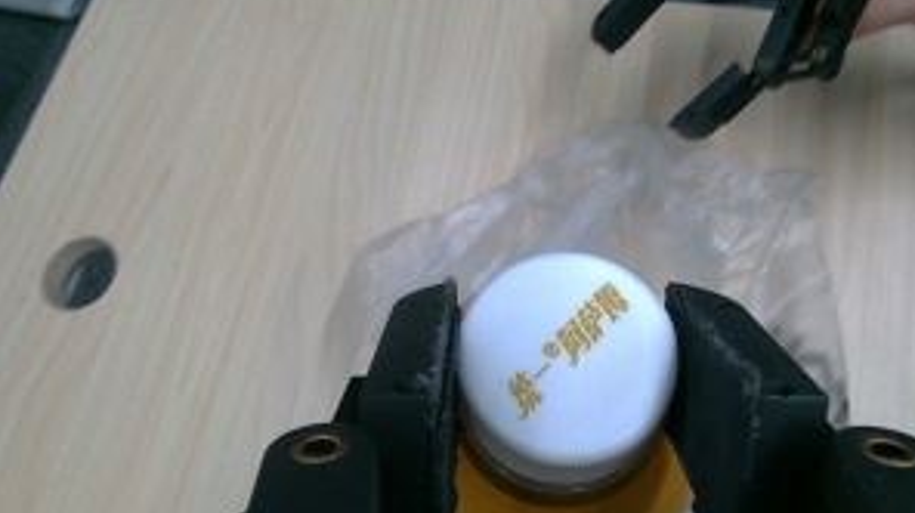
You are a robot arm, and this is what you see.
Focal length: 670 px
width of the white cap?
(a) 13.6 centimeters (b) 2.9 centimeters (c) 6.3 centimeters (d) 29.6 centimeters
(b)

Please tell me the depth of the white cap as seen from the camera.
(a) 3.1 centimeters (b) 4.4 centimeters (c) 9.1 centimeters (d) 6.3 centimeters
(c)

